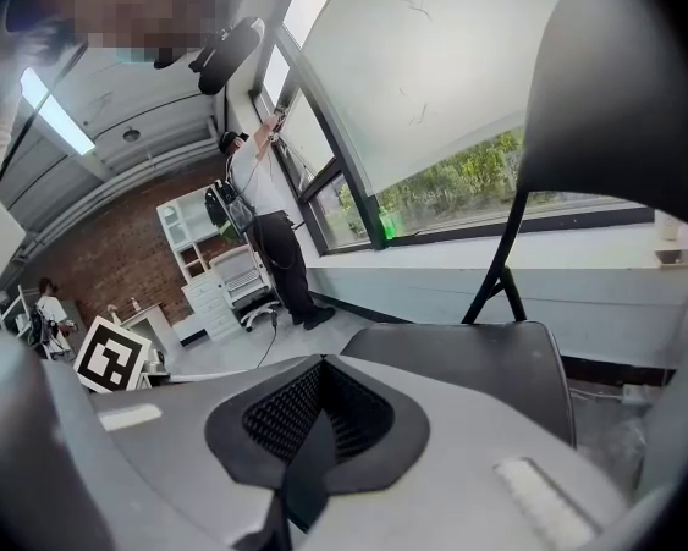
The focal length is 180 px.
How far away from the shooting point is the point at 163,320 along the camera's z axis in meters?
1.77

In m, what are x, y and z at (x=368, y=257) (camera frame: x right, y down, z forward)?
(0.153, -0.114, 1.147)

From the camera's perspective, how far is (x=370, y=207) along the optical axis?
1.11 m

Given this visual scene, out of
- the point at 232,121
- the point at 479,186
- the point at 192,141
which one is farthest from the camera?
the point at 192,141

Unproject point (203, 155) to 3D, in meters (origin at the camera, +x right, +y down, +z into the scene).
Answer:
(-2.052, -1.774, 1.961)

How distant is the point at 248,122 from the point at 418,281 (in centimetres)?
220.7

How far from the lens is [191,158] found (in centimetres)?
182.6

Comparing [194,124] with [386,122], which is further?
[194,124]

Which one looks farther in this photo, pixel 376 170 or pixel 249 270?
pixel 249 270

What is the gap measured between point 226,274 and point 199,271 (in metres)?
0.82

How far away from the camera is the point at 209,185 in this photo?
2.12 meters

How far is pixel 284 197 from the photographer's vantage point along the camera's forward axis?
173.1 centimetres

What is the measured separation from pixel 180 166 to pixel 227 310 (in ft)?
7.44

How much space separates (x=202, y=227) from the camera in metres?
1.96

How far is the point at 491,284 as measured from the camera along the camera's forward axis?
28.1 cm

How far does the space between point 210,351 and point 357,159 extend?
2.24 meters

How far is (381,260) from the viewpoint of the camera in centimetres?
96.2
